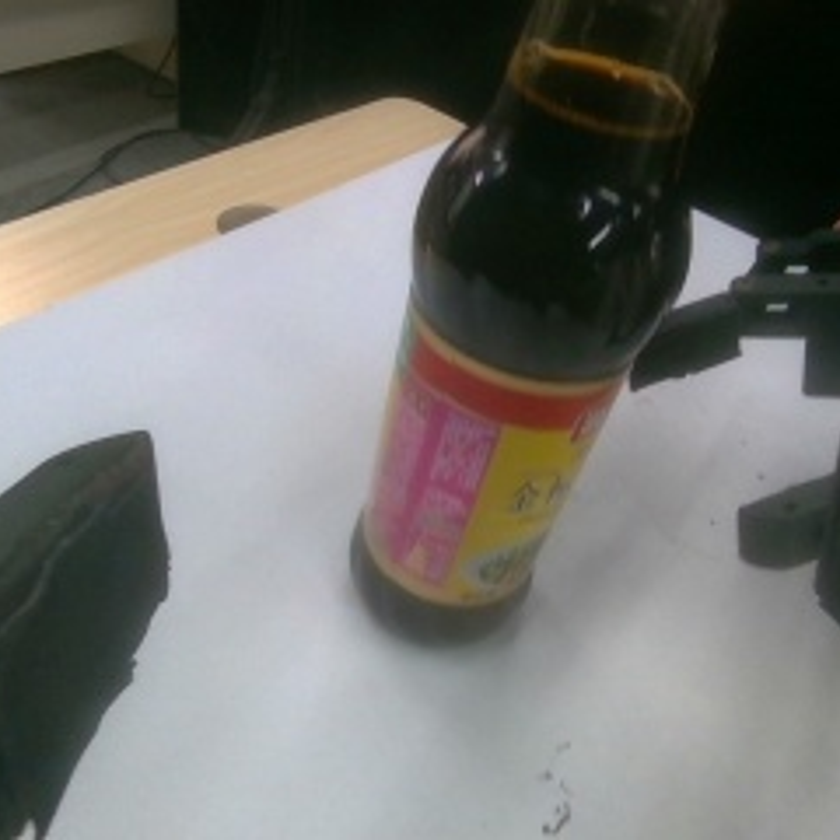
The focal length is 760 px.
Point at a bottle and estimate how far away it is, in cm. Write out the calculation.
Pixel: (516, 351)
Endpoints: (411, 274), (660, 318)
Apparent size = sqrt((660 - 411)^2 + (318 - 274)^2) = 253 px
Physical size ≈ 5.7 cm
Depth = focal length * physical size / apparent size = 760 * 5.7 / 253 = 17.1 cm
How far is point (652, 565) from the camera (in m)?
0.313
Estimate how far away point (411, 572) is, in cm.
23.5
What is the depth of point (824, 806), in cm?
25.4
